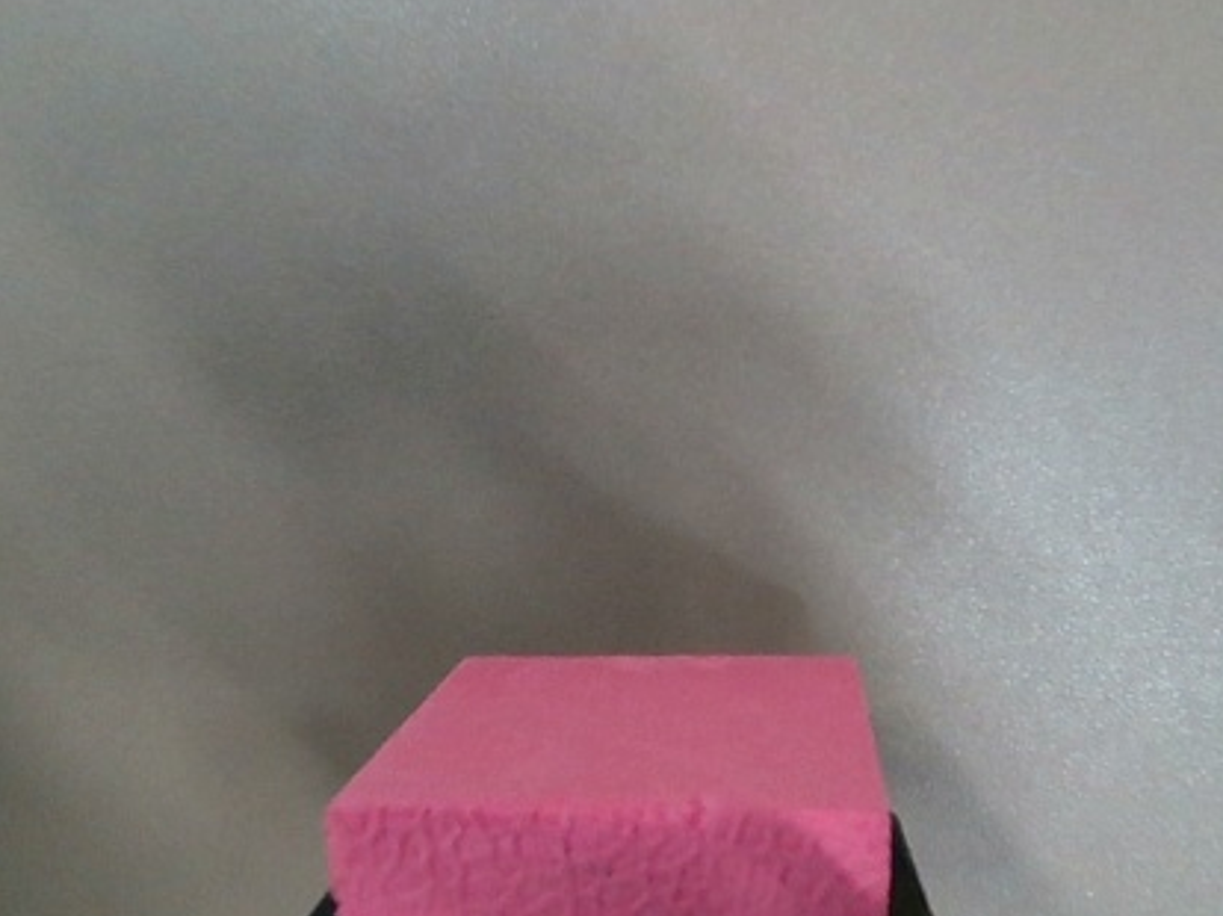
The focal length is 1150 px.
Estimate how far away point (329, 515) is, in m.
0.208
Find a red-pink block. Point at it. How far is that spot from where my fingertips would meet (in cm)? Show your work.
Where the fingertips would meet: pixel (637, 864), depth ≈ 16.4 cm
Red-pink block: pixel (610, 870), depth ≈ 11.5 cm
Forward = object depth - fingertip depth = 11.5 - 16.4 = -4.9 cm
Right of the fingertips ≈ 0.0 cm
Down from the fingertips ≈ -1.7 cm
Straight-line distance = √(forward² + right² + down²) = √((-4.9)² + 0.0² + (-1.7)²) = 5.2 cm
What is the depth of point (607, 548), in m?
0.205
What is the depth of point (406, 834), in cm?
11.5
